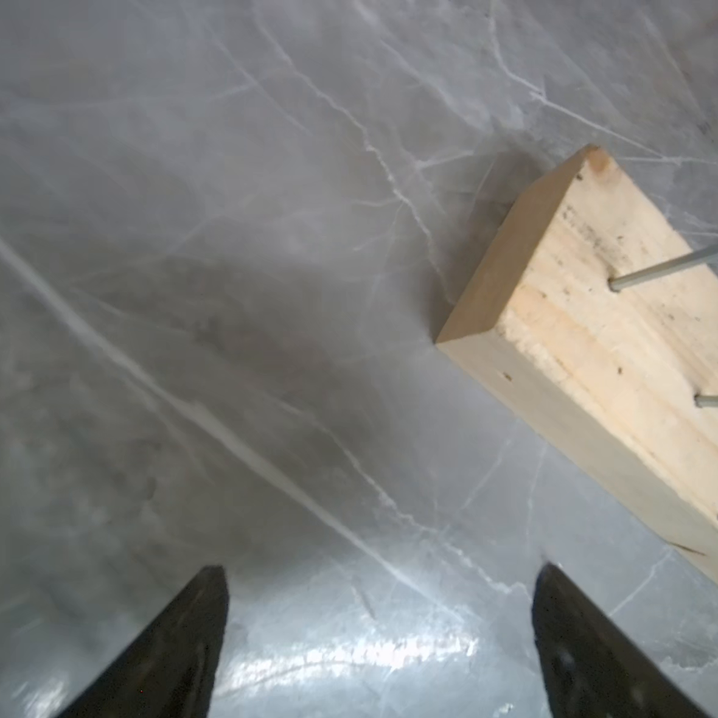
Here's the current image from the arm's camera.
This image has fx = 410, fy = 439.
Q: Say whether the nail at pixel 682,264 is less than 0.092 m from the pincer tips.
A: Nope.
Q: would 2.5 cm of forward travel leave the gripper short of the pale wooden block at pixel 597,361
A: Yep.
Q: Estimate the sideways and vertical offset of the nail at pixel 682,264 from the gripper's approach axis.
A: Right by 0.093 m and up by 0.056 m.
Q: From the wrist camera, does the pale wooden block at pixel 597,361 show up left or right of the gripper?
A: Right.
